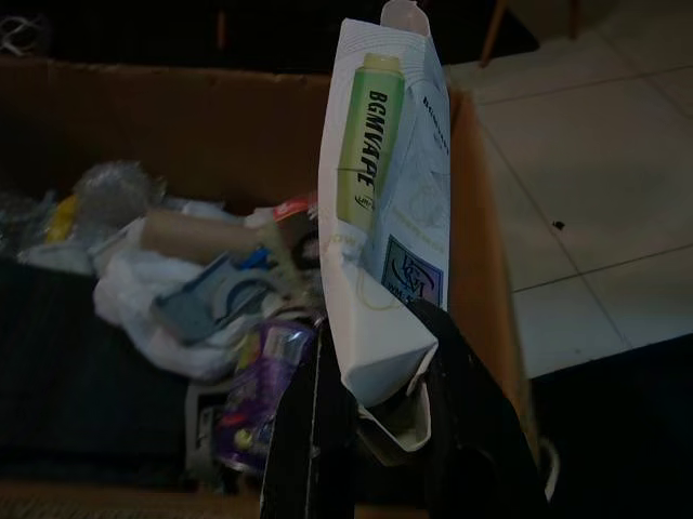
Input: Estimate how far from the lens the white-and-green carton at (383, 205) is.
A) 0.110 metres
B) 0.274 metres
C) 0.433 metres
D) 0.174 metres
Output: A)
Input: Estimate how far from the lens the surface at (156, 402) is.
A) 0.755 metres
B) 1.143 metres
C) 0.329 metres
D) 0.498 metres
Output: C)
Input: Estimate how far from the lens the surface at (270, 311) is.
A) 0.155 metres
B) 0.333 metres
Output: B)
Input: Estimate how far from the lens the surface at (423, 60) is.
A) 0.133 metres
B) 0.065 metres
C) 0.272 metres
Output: A)
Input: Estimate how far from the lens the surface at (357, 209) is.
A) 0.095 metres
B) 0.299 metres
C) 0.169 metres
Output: A)
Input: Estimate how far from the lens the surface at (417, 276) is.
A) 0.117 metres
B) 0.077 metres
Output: A)
